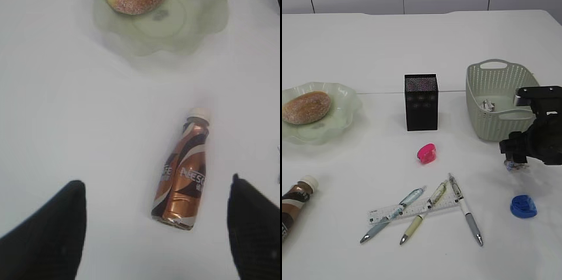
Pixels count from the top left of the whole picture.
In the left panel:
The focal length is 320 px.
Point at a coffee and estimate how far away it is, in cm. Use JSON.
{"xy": [182, 184], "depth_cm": 40.1}
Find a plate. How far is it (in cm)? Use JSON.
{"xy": [203, 24], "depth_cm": 51.3}
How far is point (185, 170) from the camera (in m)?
0.409
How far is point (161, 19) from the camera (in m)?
0.537
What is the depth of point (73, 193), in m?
0.105
